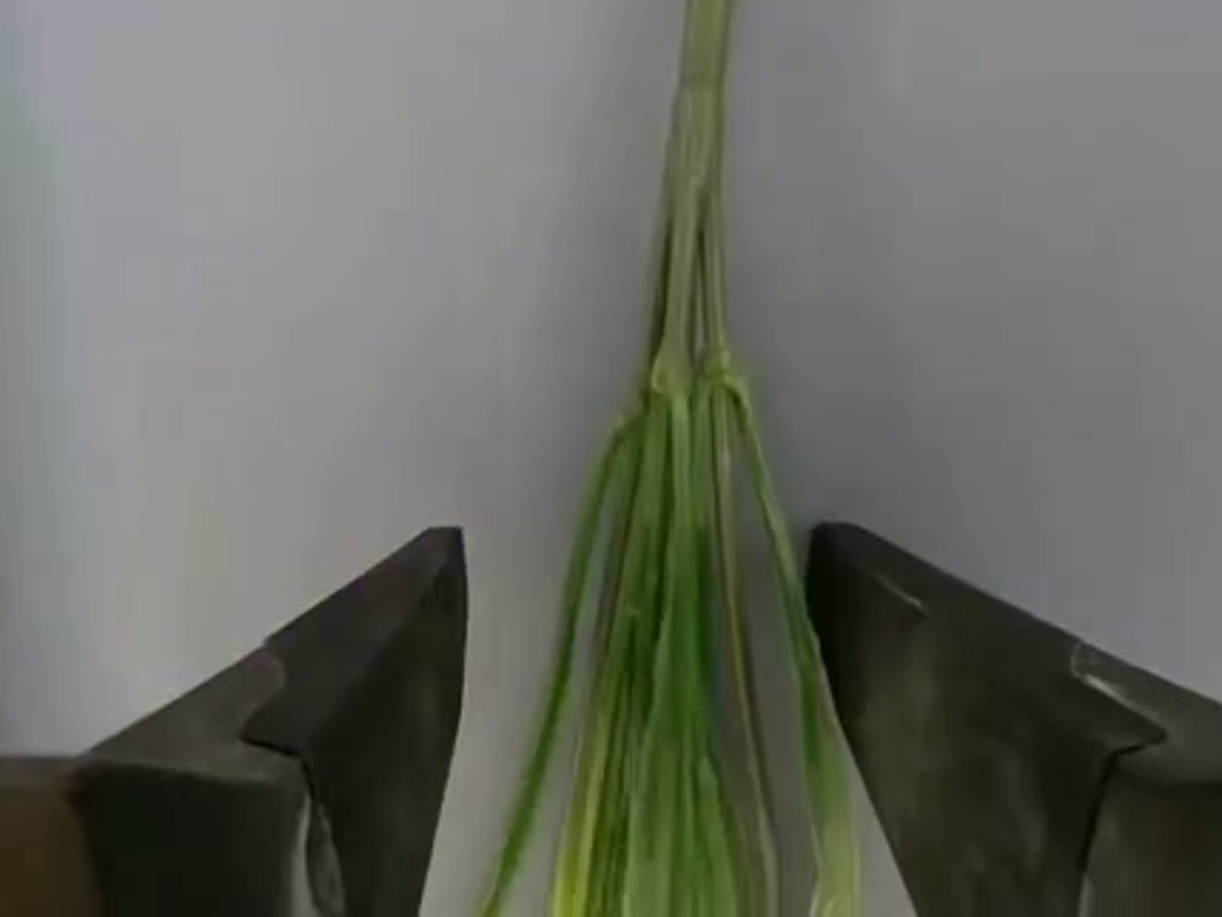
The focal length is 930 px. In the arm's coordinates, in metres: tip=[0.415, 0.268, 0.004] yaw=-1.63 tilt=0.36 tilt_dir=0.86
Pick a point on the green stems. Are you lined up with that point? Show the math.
Green stems: at (676, 608)
Spot straight below the gripper: (641, 574)
Offset right in the image ≈ 0.004 m
Offset up in the image ≈ -0.003 m
Image right, in the arm's axes = (cos(yaw), sin(yaw)) = (cos(-1.63), sin(-1.63)) = (-0.059, -0.998)
Image up, in the arm's axes = (-sin(yaw), cos(yaw)) = (0.998, -0.059)
Move = offset right · image right + offset up · image up = 0.004 · (-0.059, -0.998) + (-0.003) · (0.998, -0.059) = (-0.003, -0.004) m
Goal = tip + move = (0.415, 0.268) + (-0.003, -0.004) = (0.412, 0.264) m
Length of the move = √((-0.003)² + (-0.004)²) = 0.005 m
Lined up (within 0.02 m)? 0.005 < 0.02, so yes
